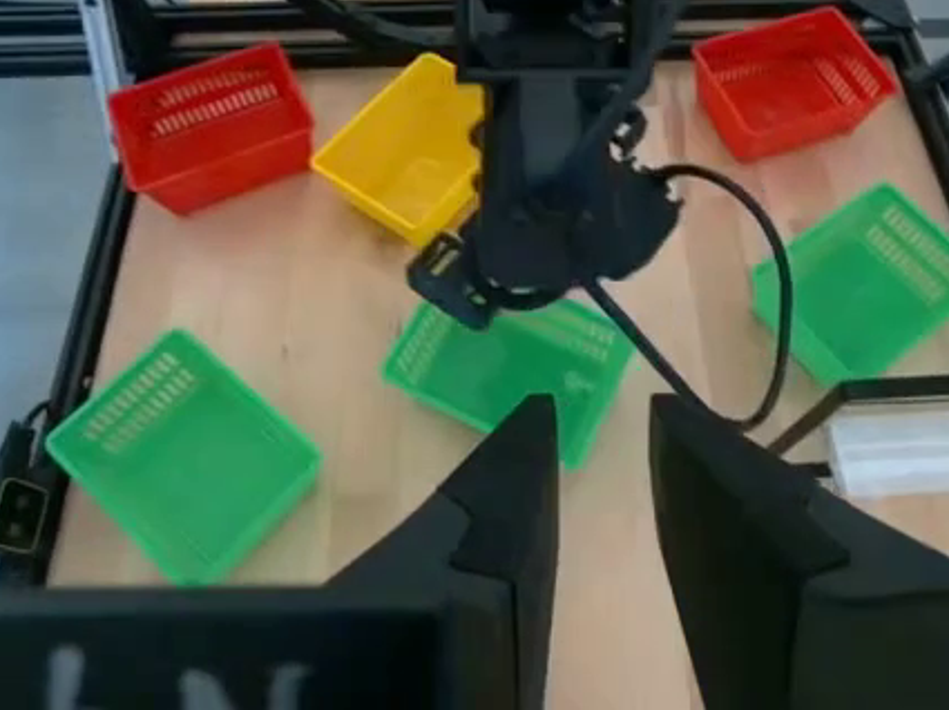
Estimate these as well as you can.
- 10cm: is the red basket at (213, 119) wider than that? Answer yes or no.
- yes
